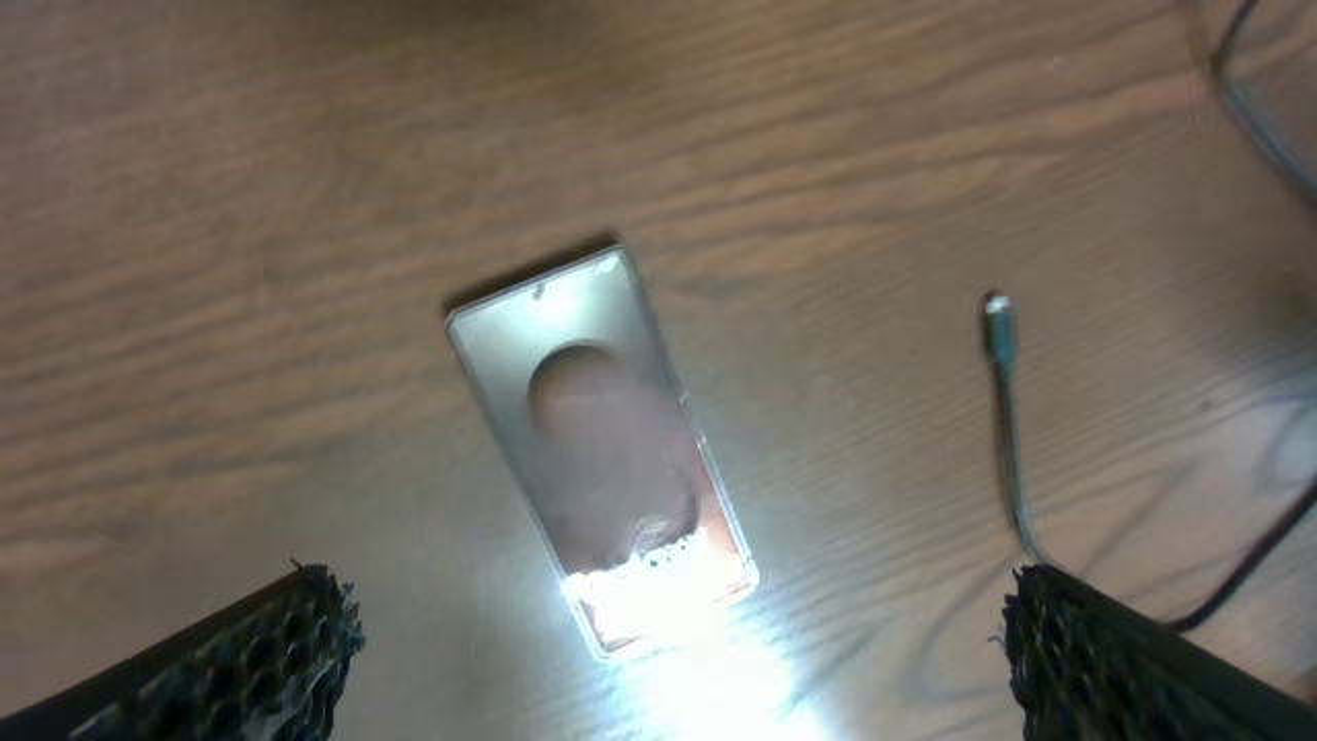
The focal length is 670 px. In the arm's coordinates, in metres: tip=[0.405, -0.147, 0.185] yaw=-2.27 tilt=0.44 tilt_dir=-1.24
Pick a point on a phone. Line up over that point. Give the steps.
Phone: pixel (603, 445)
Where the gripper would land: (553, 412)
Error right in the picture ≈ 0.021 m
Error up in the picture ≈ -0.015 m
Picture right, in the arm's axes = (cos(yaw), sin(yaw)) = (cos(-2.27), sin(-2.27)) = (-0.644, -0.765)
Picture up, in the arm's axes = (-sin(yaw), cos(yaw)) = (0.765, -0.644)
Move = error right · picture right + error up · picture up = 0.021 · (-0.644, -0.765) + (-0.015) · (0.765, -0.644) = (-0.025, -0.006) m
Goal = tip + move = (0.405, -0.147) + (-0.025, -0.006) = (0.380, -0.153) m
Length of the move = √((-0.025)² + (-0.006)²) = 0.026 m
Lined up already (within 0.02 m)? 0.026 ≥ 0.02, so no
